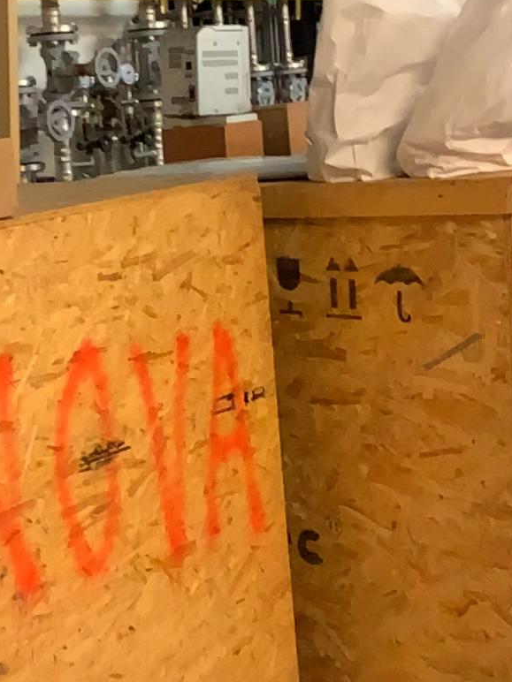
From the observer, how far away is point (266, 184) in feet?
8.97

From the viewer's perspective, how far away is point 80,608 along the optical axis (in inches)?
90.1

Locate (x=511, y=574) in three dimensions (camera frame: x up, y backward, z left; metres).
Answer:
(-0.44, -2.69, -0.48)

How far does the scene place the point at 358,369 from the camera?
111 inches

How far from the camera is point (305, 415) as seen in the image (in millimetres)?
2873

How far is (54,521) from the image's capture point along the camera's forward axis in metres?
2.22

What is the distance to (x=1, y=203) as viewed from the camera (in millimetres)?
2090

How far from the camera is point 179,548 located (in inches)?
99.5

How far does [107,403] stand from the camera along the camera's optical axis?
2331 millimetres

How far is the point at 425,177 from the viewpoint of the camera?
8.66 feet
